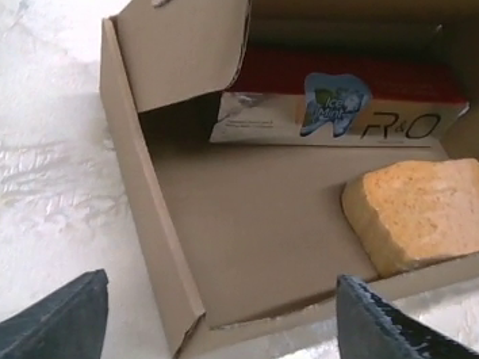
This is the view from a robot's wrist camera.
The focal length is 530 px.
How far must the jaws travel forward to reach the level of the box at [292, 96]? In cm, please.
about 18.5 centimeters
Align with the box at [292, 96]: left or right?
right
